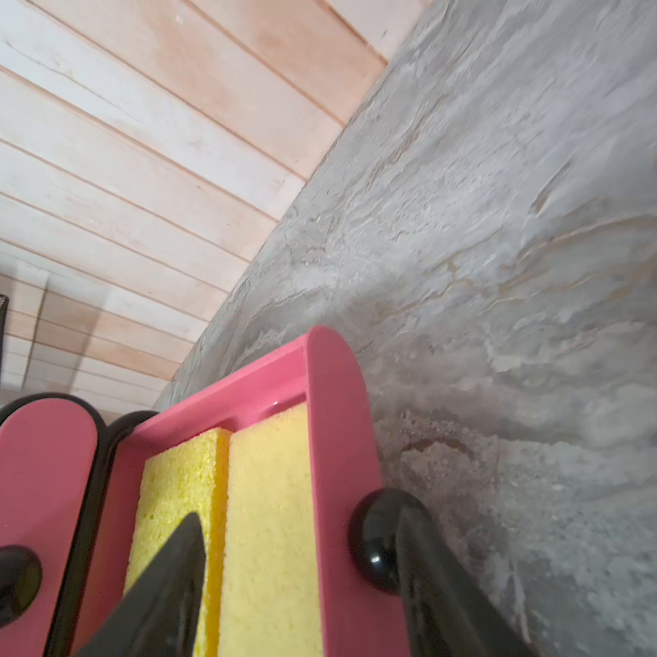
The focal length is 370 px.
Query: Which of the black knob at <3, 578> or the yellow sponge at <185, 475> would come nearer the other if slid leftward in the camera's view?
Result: The yellow sponge
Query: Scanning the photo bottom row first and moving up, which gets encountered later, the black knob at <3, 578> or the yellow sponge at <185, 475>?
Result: The yellow sponge
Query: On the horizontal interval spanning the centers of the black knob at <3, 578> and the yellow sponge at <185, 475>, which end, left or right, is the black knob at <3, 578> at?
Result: Left
